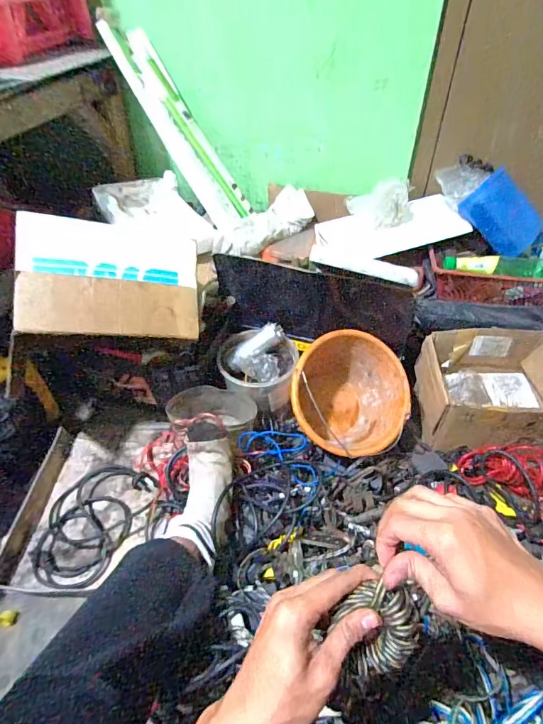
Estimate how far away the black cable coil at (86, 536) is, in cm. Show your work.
Endpoints: (145, 472), (38, 582)
Physical size ≈ 29.3 cm
Size in the image = √((145 - 38)² + (582 - 472)²) = 153 px
Focal length ≈ 400 px
Depth = focal length × physical size / size in the image = 400 × 29.3 / 153 = 76.6 cm
